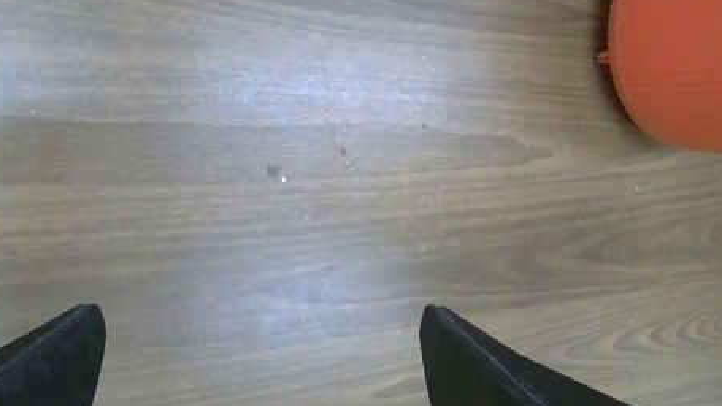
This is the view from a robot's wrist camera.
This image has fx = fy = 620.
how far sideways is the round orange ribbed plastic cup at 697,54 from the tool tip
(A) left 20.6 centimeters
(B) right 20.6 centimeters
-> B
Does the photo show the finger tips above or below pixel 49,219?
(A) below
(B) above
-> A
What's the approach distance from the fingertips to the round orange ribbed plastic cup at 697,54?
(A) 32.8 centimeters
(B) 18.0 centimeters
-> B
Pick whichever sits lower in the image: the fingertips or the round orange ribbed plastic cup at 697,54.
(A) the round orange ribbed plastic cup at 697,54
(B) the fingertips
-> B
